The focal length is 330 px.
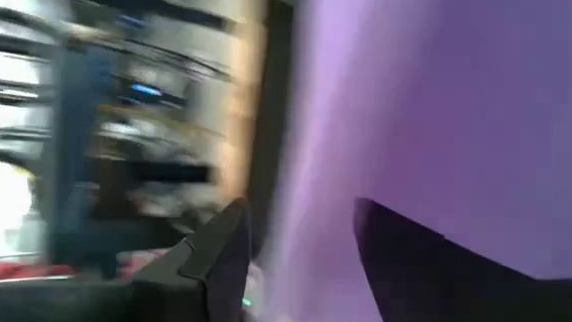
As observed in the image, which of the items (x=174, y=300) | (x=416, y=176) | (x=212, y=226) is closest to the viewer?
(x=174, y=300)

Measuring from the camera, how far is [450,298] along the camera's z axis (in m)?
0.060

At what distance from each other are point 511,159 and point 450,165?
0.96 inches

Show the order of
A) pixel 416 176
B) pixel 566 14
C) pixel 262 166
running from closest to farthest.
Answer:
pixel 566 14 → pixel 416 176 → pixel 262 166

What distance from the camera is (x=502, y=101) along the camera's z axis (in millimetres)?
134

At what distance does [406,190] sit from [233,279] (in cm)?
11.7

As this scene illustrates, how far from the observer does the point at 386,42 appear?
0.583ft

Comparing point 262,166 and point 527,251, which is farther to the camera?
point 262,166

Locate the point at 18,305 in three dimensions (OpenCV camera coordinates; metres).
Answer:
(-0.028, 0.015, 0.033)

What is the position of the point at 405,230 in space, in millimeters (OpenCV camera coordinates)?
(29, 17, 80)

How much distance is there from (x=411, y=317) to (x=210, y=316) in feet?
0.144

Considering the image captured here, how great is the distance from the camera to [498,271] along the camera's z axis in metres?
0.062

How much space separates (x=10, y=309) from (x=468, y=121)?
159 mm

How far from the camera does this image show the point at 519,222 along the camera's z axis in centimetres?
13.0

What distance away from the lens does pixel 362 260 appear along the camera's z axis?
0.322 feet

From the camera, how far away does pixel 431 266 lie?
0.066 metres

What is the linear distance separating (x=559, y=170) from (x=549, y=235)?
0.024 meters

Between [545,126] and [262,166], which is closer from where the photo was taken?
[545,126]

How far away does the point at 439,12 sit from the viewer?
0.505ft

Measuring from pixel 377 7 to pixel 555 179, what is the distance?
0.120 metres

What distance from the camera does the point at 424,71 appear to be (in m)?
0.160

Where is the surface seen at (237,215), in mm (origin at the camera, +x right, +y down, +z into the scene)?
(-13, 15, 88)

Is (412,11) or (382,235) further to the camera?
(412,11)
